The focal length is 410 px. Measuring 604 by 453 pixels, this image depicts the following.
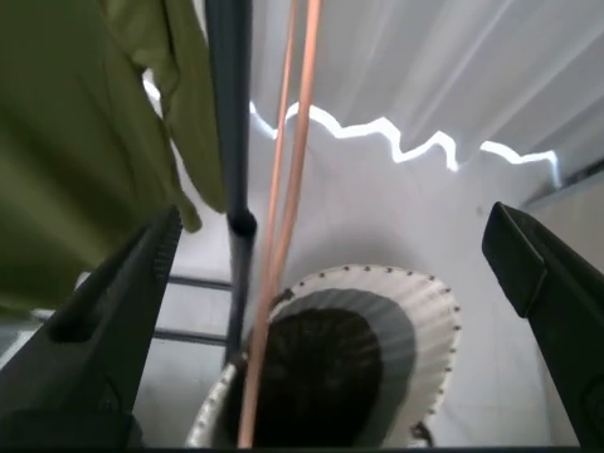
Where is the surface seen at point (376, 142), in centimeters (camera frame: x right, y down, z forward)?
(23.7, -26.4, 128.4)

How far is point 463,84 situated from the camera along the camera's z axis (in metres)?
1.007

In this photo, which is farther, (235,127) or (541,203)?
(541,203)

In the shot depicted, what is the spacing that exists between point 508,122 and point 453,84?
0.271m

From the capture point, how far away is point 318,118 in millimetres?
1250

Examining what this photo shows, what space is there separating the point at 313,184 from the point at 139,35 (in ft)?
2.882

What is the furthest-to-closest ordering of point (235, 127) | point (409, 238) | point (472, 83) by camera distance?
point (409, 238) → point (472, 83) → point (235, 127)

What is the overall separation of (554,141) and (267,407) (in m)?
1.140

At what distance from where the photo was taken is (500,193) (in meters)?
1.299

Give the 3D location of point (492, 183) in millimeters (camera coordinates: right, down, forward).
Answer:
(614, -140, 1304)

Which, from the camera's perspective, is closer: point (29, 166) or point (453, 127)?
point (29, 166)

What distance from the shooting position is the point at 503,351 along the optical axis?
114.1 cm

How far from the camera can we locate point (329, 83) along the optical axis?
3.633ft

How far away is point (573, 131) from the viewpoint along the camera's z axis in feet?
3.890

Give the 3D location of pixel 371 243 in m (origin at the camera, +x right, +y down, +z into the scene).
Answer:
(0.204, 0.048, 1.185)

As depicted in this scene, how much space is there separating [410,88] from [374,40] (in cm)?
22.3

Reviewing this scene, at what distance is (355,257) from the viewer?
116.5 cm

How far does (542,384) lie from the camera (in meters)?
1.126

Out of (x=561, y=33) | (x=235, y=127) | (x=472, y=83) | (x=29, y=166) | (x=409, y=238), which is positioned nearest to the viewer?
(x=235, y=127)

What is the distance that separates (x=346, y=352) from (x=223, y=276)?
382mm

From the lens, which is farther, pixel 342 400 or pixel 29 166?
pixel 342 400

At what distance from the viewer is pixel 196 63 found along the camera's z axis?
410 mm

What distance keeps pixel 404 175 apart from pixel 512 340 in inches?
22.54
